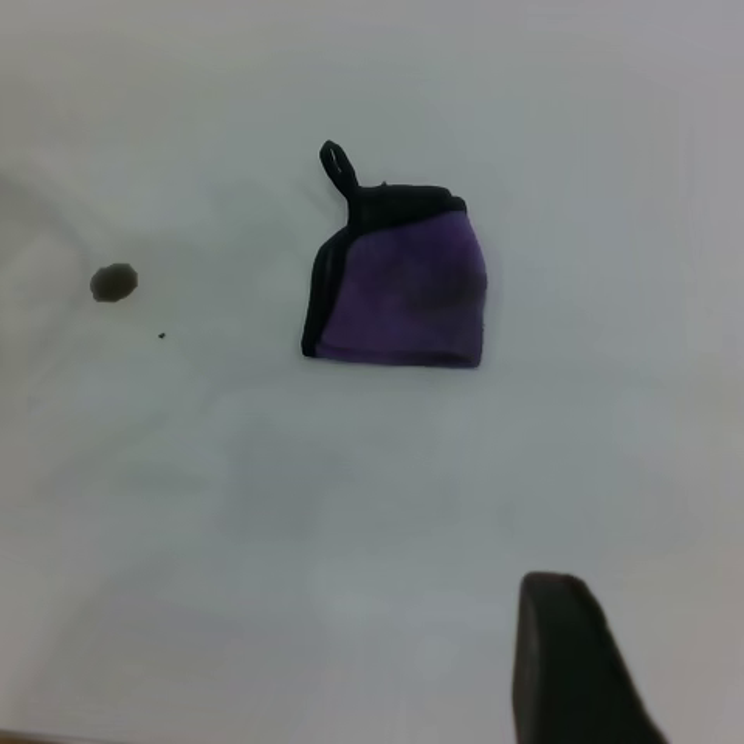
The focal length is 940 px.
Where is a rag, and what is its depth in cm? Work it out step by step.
Pixel: (405, 287)
Opposite edges: (318, 250), (484, 266)
Apparent size = sqrt((484 - 318)**2 + (266 - 250)**2) = 167 px
Real size ~ 10.4 cm
Distance from the camera = focal length * real size / apparent size = 940 * 10.4 / 167 = 58.5 cm
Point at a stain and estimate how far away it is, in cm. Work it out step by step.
Pixel: (112, 281)
Opposite edges: (90, 291), (137, 275)
Apparent size = sqrt((137 - 90)**2 + (291 - 275)**2) = 50 px
Real size ~ 3.2 cm
Distance from the camera = focal length * real size / apparent size = 940 * 3.2 / 50 = 60.2 cm
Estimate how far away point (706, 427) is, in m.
0.521
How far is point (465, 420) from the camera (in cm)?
53.8
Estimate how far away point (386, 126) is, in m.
0.667
